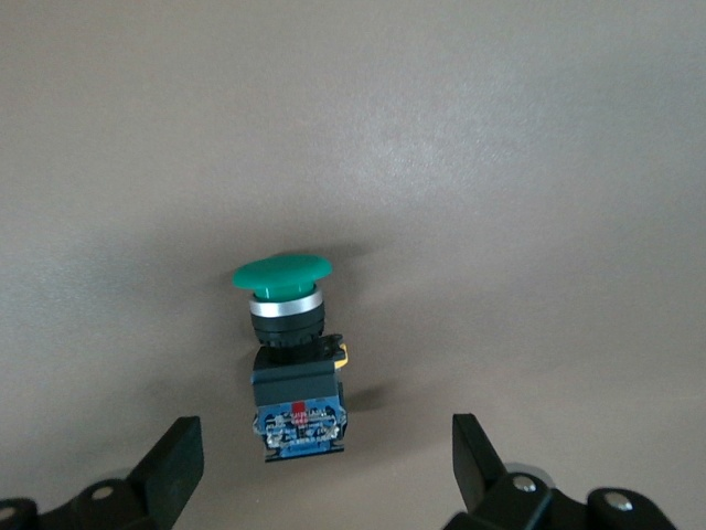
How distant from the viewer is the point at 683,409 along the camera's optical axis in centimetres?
20.5

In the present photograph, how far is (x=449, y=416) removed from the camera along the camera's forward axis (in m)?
0.201

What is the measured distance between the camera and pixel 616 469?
20.9 centimetres

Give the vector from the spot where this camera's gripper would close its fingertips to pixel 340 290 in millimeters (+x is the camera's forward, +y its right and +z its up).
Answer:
(27, 4, 49)

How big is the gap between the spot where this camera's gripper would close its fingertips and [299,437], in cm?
1.7

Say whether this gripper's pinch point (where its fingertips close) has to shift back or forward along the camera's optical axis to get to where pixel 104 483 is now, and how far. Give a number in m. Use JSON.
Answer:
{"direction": "back", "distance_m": 0.058}

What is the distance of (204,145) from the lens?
0.585 feet

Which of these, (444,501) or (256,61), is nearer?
(256,61)

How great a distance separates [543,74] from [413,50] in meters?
0.057

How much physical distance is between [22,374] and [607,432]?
274 mm

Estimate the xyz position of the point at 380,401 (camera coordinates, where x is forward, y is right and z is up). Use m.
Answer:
(0.199, 0.011, -0.063)

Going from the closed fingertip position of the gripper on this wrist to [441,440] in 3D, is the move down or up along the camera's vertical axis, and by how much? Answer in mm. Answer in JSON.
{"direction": "down", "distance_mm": 23}

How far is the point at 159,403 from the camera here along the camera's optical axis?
0.194 meters

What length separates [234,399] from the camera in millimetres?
196

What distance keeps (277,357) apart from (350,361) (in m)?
0.039

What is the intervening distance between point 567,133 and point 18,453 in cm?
28.5

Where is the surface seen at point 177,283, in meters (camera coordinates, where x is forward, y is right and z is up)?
(0.186, -0.078, -0.007)

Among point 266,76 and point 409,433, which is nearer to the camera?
point 266,76

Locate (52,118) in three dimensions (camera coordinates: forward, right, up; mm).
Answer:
(174, -125, 61)

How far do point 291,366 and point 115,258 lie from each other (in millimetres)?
91

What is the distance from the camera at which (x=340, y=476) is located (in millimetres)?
203

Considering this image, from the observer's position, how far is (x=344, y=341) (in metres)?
0.194

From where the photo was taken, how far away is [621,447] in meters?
0.207

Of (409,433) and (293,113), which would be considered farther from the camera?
(409,433)

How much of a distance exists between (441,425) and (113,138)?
193mm
